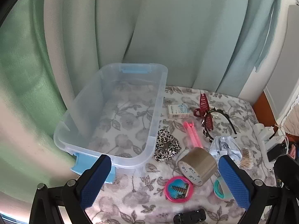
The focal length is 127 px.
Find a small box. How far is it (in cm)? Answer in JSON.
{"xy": [177, 112], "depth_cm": 41.6}
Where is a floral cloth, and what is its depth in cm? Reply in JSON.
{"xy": [134, 204], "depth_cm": 24.3}
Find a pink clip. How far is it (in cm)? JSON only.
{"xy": [192, 134], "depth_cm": 36.4}
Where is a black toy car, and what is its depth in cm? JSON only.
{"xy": [190, 218], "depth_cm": 21.3}
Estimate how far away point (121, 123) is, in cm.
39.9
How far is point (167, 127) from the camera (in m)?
0.395
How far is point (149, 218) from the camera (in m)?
0.222
